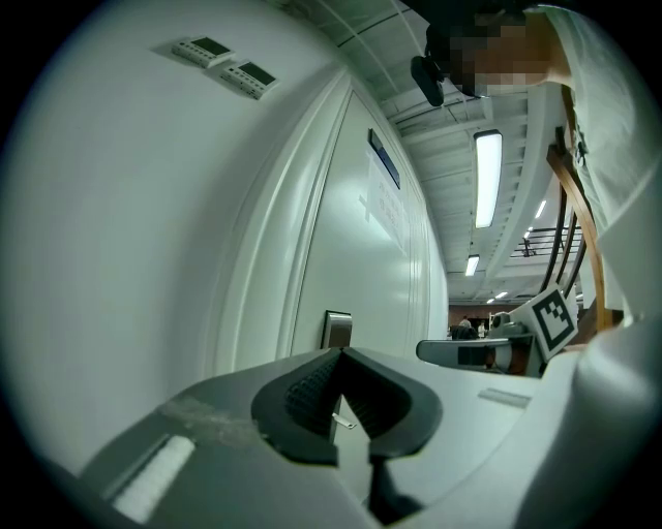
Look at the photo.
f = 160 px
### Please tell me the depth of the plate at (335, 329) as seen from the camera. Give it in centimeters. Tell me briefly.
Looks like 26.7 centimeters.

### Please tell me the depth of the surface at (427, 280) as seen from the camera. Give it in centimeters. Tell me briefly.
Looks like 99.7 centimeters.

### Please tell me the depth of the surface at (451, 207) as seen from the camera. Give it in centimeters. Tell me briefly.
Looks like 148.4 centimeters.

### Please tell me the depth of the surface at (419, 157) as seen from the camera. Give it in centimeters. Tell me briefly.
Looks like 109.7 centimeters.

### Please tell me the depth of the surface at (438, 374) as seen from the camera. Give it in centimeters. Tell me briefly.
Looks like 5.8 centimeters.

### Please tell me the depth of the surface at (196, 266) as seen from the camera. Give it in centimeters. Tell me briefly.
Looks like 12.4 centimeters.

### How far away does the surface at (266, 252) sit from the point where this was shot (centimeters)? Tell me briefly.
It's about 16.8 centimeters away.

### What's the length of the vector from the plate at (335, 329) to the surface at (438, 374) (centimeters)? Tell me briefly.
About 22.3 centimeters.

